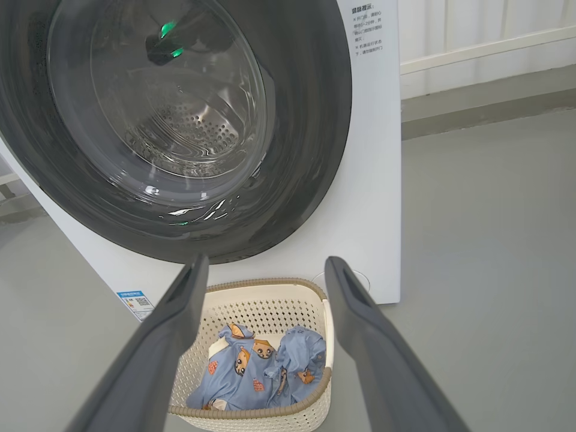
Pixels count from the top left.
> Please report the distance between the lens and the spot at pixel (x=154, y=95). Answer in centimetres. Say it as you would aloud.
forty centimetres
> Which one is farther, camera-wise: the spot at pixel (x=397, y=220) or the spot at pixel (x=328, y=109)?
the spot at pixel (x=397, y=220)
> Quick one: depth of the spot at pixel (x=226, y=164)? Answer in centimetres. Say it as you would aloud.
forty-four centimetres
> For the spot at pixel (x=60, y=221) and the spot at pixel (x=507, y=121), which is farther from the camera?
the spot at pixel (x=507, y=121)
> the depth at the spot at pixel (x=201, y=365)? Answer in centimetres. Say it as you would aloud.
fifty-three centimetres
